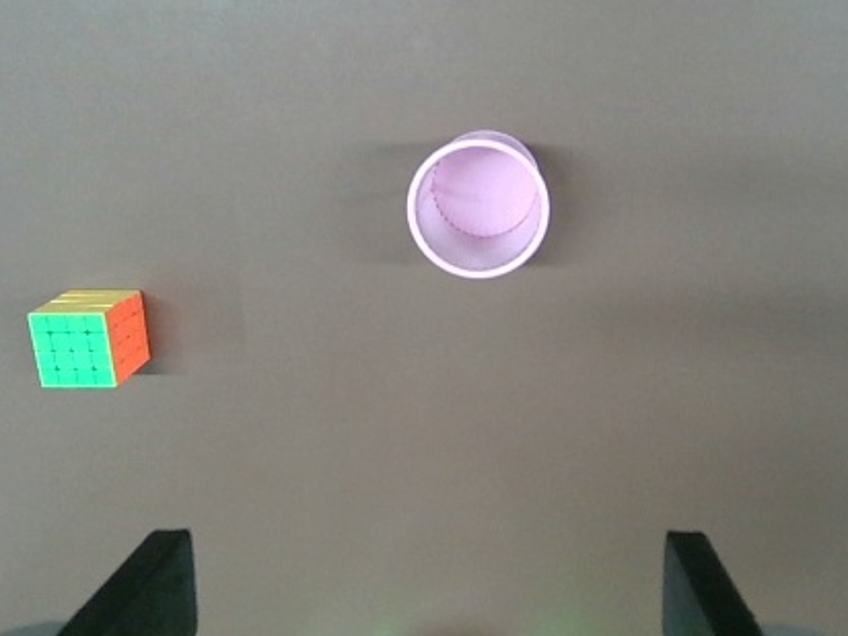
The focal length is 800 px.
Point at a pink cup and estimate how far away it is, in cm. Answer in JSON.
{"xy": [480, 206], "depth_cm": 59.6}
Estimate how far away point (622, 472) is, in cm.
65.4
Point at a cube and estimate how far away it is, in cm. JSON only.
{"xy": [91, 334], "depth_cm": 58.7}
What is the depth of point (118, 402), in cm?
66.4
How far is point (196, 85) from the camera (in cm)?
59.1
